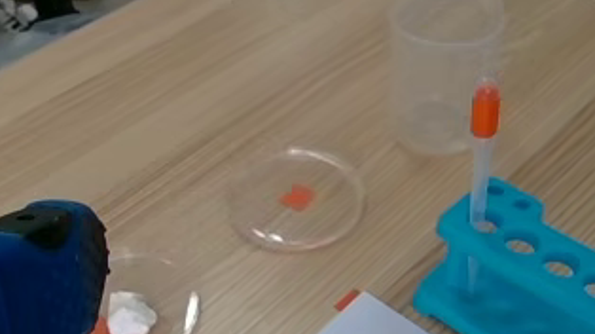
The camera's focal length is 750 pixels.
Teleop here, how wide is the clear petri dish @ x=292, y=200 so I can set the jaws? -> 9.2 cm
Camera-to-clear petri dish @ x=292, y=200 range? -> 50.2 cm
